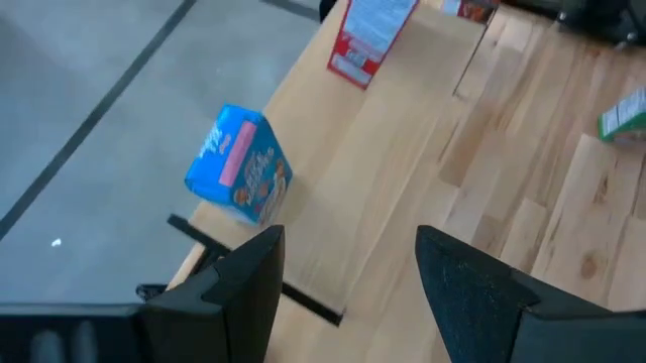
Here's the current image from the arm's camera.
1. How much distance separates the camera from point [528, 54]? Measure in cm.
56.7
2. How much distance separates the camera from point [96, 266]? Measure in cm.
136.5
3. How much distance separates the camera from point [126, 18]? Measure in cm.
179.7
